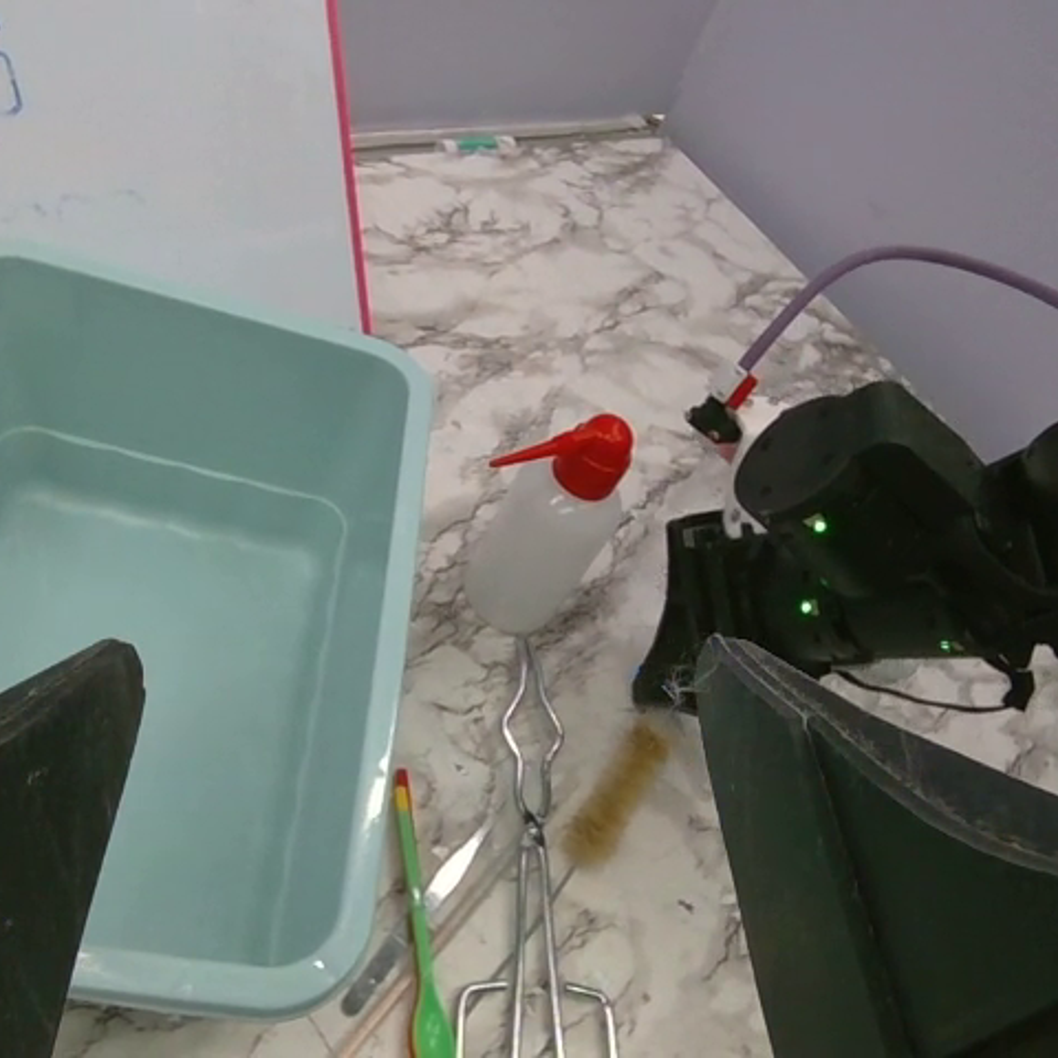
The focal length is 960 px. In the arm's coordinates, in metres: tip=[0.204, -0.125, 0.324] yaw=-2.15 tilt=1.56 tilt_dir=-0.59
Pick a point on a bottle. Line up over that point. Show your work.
Bottle: pixel (560, 512)
Going straight down, the gripper lands at: (261, 959)
Offset right in the image: about 0.126 m
Offset up in the image: about 0.232 m
Image right, in the arm's axes = (cos(yaw), sin(yaw)) = (cos(-2.15), sin(-2.15)) = (-0.547, -0.837)
Image up, in the arm's axes = (-sin(yaw), cos(yaw)) = (0.837, -0.547)
Move = offset right * image right + offset up * image up = 0.126 * (-0.547, -0.837) + 0.232 * (0.837, -0.547) = (0.125, -0.232) m
Target = tip + move = (0.204, -0.125) + (0.125, -0.232) = (0.329, -0.357) m
Distance to move = sqrt(0.125^2 + (-0.232)^2) = 0.264 m
Lined up to begin with (within 0.02 m)? 0.264 >= 0.02, so no
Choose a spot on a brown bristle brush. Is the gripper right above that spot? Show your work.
Brown bristle brush: pixel (594, 832)
Going straight down, the gripper lands at: (261, 959)
Offset right in the image: about 0.172 m
Offset up in the image: about 0.108 m
Image right, in the arm's axes = (cos(yaw), sin(yaw)) = (cos(-2.15), sin(-2.15)) = (-0.547, -0.837)
Image up, in the arm's axes = (-sin(yaw), cos(yaw)) = (0.837, -0.547)
Move = offset right * image right + offset up * image up = 0.172 * (-0.547, -0.837) + 0.108 * (0.837, -0.547) = (-0.004, -0.203) m
Target = tip + move = (0.204, -0.125) + (-0.004, -0.203) = (0.200, -0.328) m
Distance to move = sqrt((-0.004)^2 + (-0.203)^2) = 0.203 m
Lined up (within 0.02 m)? 0.203 >= 0.02, so no
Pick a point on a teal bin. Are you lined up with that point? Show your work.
Teal bin: pixel (120, 461)
Going straight down, the gripper lands at: (261, 959)
Offset right in the image: about -0.090 m
Offset up in the image: about 0.262 m
Image right, in the arm's axes = (cos(yaw), sin(yaw)) = (cos(-2.15), sin(-2.15)) = (-0.547, -0.837)
Image up, in the arm's axes = (-sin(yaw), cos(yaw)) = (0.837, -0.547)
Move = offset right * image right + offset up * image up = -0.090 * (-0.547, -0.837) + 0.262 * (0.837, -0.547) = (0.269, -0.068) m
Target = tip + move = (0.204, -0.125) + (0.269, -0.068) = (0.473, -0.193) m
Distance to move = sqrt(0.269^2 + (-0.068)^2) = 0.277 m
Lined up (within 0.02 m)? 0.277 >= 0.02, so no
